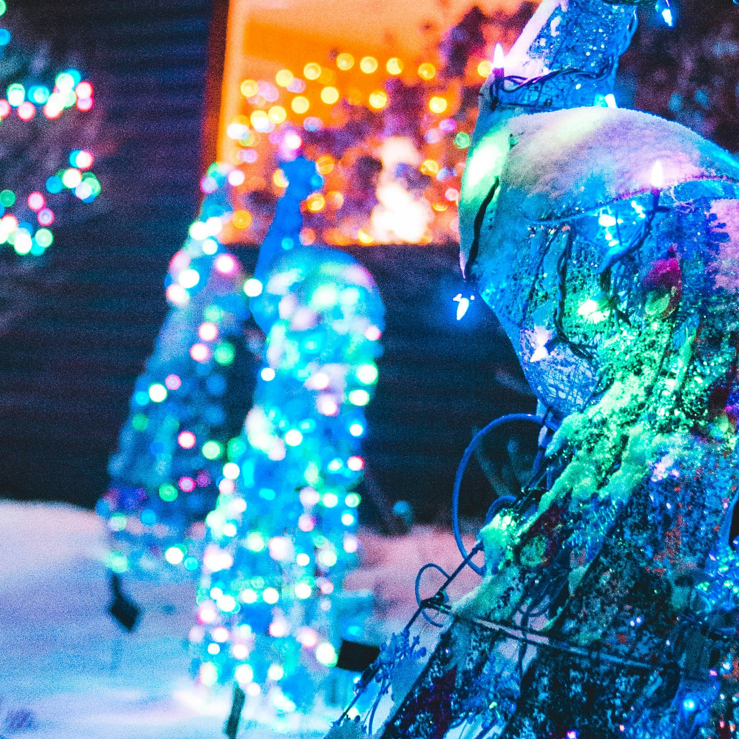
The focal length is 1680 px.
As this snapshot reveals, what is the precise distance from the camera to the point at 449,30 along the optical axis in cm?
1367

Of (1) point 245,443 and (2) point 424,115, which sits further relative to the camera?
(2) point 424,115

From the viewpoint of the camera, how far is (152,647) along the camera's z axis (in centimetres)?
942

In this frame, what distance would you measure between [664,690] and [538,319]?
62 centimetres

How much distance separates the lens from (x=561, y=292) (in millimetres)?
2562

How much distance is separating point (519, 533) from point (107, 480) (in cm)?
1339

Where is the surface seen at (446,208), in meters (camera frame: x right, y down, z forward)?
(0.59, -1.26, 13.58)

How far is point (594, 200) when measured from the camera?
2.51m

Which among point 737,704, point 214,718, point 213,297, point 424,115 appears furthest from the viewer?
point 424,115

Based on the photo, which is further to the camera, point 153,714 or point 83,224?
point 83,224

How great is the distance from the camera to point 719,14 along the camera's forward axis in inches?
436

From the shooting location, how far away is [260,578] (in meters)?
7.56

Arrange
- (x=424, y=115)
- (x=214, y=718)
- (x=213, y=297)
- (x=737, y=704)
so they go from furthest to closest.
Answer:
(x=424, y=115), (x=213, y=297), (x=214, y=718), (x=737, y=704)

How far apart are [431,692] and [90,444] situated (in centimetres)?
1372

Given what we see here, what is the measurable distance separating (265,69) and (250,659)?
31.3ft

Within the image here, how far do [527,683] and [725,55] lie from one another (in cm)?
899

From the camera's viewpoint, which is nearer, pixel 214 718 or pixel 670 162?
pixel 670 162

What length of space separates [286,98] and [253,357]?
7.75 ft

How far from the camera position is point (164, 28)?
623 inches

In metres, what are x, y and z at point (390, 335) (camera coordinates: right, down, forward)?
(0.17, -0.27, 14.00)

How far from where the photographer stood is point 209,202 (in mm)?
10581

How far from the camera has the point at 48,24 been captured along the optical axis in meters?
16.5

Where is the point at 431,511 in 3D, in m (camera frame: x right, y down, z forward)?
(0.49, 1.12, 13.30)
